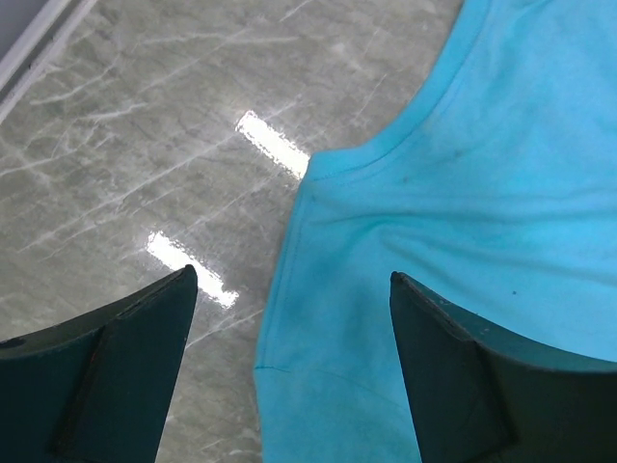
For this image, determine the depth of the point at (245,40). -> Around 23.4 centimetres
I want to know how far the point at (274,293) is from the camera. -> Around 24.5 centimetres
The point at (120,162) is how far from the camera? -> Around 23.4 centimetres
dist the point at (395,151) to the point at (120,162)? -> Around 17.4 centimetres
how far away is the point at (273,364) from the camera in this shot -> Around 24.8 centimetres
